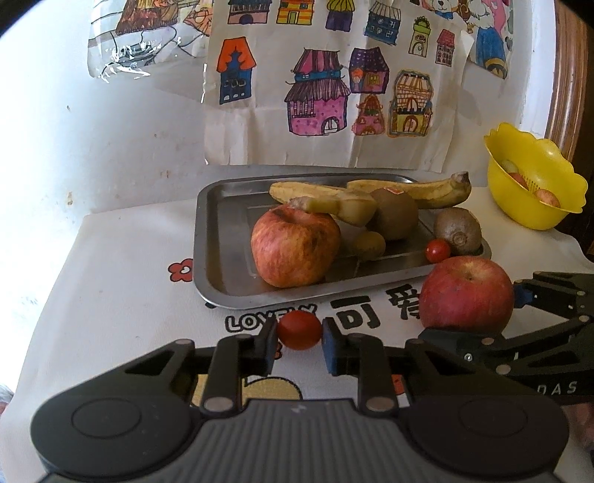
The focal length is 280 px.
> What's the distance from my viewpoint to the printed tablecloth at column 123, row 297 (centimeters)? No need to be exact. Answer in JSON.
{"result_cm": 19}
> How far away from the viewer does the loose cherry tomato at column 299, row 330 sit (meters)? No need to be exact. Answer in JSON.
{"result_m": 0.14}
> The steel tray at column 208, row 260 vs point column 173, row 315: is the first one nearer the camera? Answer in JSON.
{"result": false}
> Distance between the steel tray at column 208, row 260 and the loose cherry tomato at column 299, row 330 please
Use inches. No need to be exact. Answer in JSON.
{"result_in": 4}
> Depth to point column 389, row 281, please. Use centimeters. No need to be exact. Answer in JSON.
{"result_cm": 21}
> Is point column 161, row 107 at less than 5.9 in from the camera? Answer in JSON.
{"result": false}
